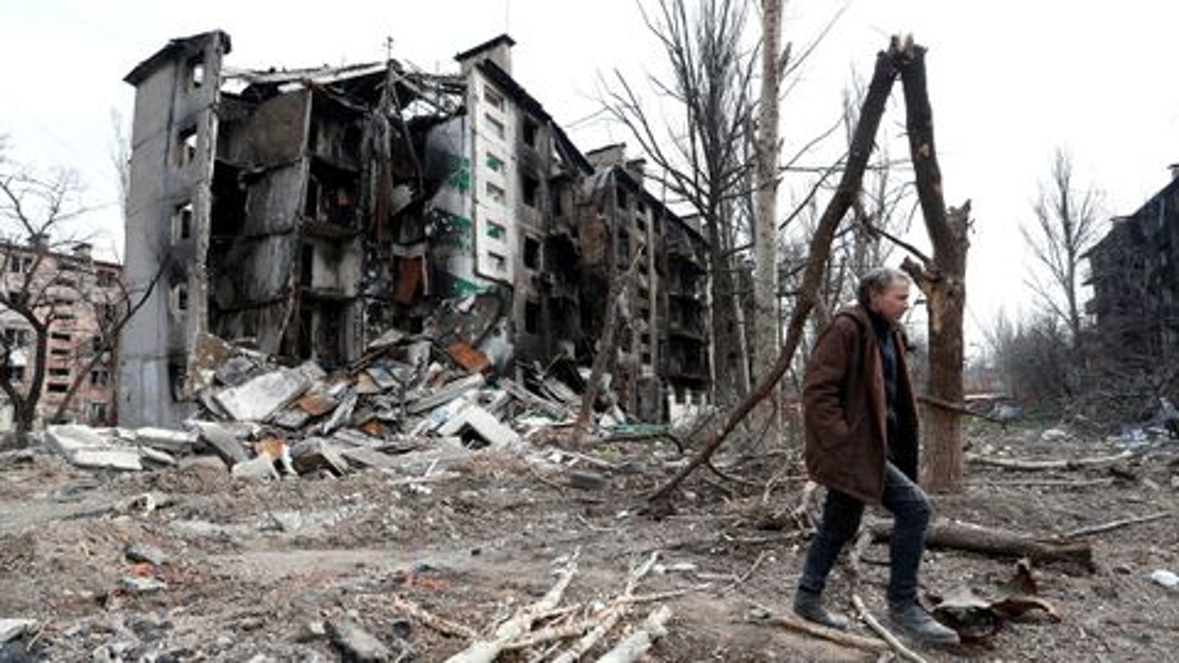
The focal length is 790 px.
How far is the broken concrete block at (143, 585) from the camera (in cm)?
470.7
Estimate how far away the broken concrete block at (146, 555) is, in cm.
553.1
